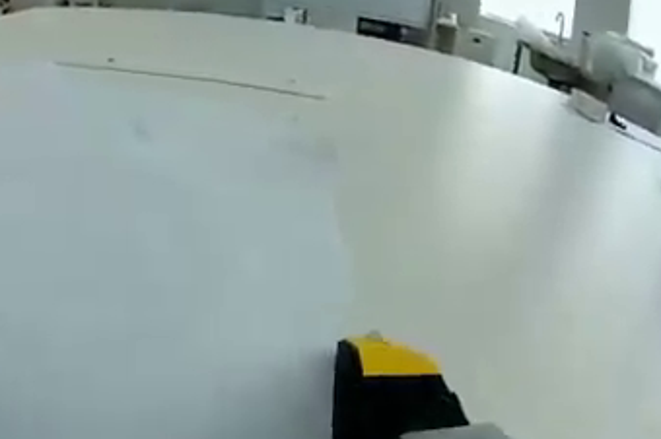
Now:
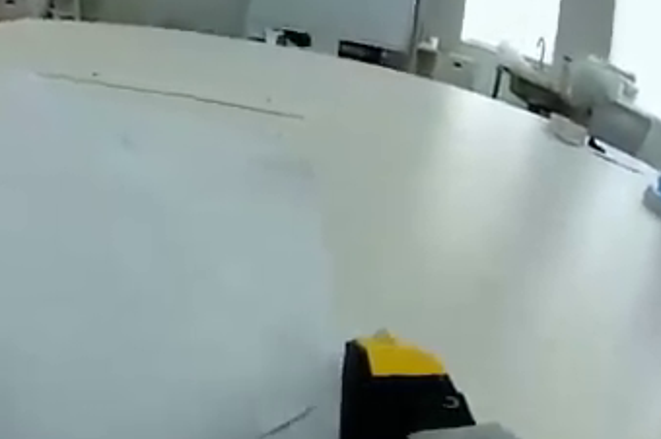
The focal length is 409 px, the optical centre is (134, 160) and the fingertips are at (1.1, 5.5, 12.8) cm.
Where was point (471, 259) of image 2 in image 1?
[489, 237]
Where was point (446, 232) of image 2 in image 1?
[464, 210]
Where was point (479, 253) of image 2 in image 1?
[497, 232]
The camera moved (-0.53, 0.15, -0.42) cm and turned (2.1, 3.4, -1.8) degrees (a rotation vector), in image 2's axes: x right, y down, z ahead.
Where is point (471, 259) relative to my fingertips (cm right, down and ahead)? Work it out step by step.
Match in image 1: (489, 237)
Lens distortion: too large to triangulate
Depth ≈ 17.3 cm
Right of the camera ≈ 19.6 cm
Down from the camera ≈ 5.8 cm
From the fingertips = (right, down, depth) - fingertips = (19.6, 5.8, 17.3) - (1.1, 5.5, 12.8) = (18.5, 0.3, 4.5) cm
Is that point where the fingertips would close? no
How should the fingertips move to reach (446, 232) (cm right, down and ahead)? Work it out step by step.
Match in image 1: (464, 210)
Lens distortion: too large to triangulate
Depth ≈ 20.0 cm
Right of the camera ≈ 19.6 cm
Down from the camera ≈ 4.5 cm
From the fingertips = (right, down, depth) - fingertips = (19.6, 4.5, 20.0) - (1.1, 5.5, 12.8) = (18.5, -1.0, 7.2) cm
Is that point where the fingertips would close? no
